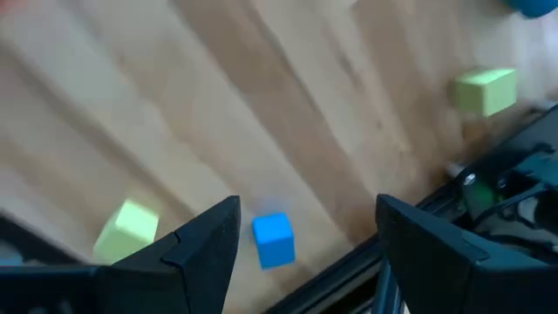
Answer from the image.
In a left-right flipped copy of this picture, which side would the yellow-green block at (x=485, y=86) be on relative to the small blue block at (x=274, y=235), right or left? left
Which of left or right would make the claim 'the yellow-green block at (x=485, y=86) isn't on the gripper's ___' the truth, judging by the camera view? left
